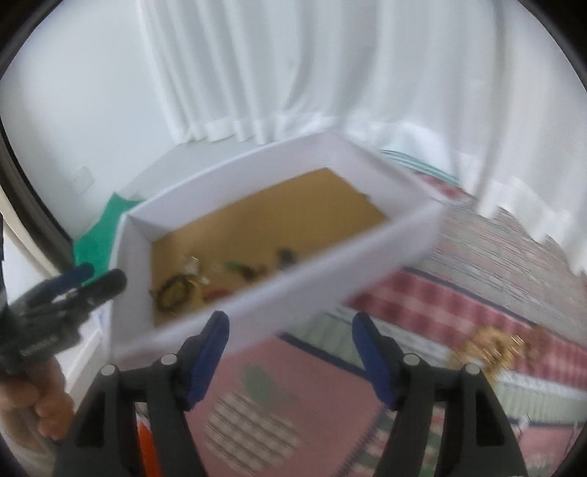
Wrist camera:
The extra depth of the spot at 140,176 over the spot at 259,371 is fifty-one centimetres.
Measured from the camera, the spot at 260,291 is twenty-one centimetres away.
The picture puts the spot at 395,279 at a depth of thirty centimetres.
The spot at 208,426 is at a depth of twenty centimetres.
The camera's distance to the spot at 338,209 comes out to forty centimetres.
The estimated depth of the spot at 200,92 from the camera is sixty-one centimetres.
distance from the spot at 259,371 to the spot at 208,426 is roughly ten centimetres
